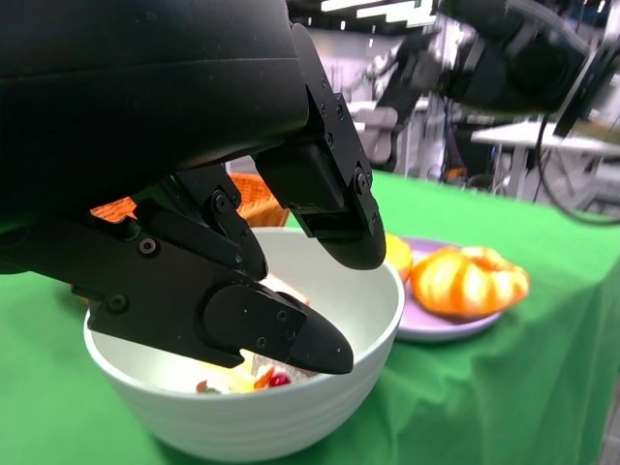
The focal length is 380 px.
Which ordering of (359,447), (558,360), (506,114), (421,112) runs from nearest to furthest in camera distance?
1. (359,447)
2. (506,114)
3. (558,360)
4. (421,112)

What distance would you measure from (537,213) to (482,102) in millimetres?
431

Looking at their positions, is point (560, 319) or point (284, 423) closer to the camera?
point (284, 423)

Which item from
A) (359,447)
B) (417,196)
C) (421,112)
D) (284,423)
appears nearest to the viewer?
(284,423)

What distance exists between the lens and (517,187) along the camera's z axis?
1.718 metres

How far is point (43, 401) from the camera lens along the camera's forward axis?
0.932 feet

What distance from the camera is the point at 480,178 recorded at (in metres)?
3.079

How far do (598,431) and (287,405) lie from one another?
0.666 metres

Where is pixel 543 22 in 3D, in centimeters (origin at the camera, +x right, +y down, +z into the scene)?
(16.5, -15.3, 27.1)

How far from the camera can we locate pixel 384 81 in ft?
8.100

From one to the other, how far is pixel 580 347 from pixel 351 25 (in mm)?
6248

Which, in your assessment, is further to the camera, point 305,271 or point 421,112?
point 421,112

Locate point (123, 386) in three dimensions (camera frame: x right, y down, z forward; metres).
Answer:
(-0.091, 0.072, 0.176)

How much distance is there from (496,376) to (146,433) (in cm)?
28.4

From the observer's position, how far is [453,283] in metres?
0.356

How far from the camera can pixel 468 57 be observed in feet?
0.992

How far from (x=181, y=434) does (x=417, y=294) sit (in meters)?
0.270

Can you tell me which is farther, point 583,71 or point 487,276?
point 487,276

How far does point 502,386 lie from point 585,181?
3.427 m

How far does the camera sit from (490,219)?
0.640 meters

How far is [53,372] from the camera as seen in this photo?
1.028 feet

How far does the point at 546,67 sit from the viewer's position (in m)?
0.281

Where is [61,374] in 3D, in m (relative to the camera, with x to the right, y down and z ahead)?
(-0.212, 0.117, 0.311)
